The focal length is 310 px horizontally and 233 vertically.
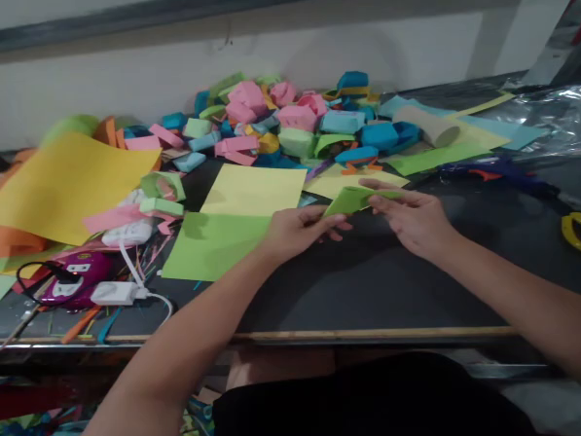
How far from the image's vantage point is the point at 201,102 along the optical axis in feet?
2.177

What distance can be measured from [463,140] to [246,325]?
556 mm

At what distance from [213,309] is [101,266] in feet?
0.713

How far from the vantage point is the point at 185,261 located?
1.375ft

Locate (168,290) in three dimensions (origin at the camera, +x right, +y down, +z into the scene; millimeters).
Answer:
(-163, 127, 381)

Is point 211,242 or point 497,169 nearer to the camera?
point 211,242

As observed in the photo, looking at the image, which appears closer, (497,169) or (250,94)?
(497,169)

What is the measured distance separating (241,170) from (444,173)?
1.034 feet

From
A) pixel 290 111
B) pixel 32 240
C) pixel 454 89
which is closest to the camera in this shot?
pixel 32 240

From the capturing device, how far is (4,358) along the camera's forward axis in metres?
0.881

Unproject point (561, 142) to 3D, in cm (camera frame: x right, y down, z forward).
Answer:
(42.2, -15.2, 57.2)

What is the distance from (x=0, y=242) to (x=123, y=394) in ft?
1.364

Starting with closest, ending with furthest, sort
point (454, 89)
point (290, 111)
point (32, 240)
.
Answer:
point (32, 240)
point (290, 111)
point (454, 89)

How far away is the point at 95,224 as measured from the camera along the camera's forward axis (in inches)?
17.39

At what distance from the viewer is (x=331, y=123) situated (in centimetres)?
55.6

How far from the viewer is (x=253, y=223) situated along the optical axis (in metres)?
0.470

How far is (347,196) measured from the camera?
35.9cm

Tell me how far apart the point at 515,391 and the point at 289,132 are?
1065 millimetres

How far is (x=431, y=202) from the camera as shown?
0.383 m

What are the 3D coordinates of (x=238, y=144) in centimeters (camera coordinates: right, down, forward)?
(-9.2, -16.2, 54.1)

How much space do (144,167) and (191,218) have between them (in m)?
0.187

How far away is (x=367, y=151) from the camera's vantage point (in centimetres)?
55.4
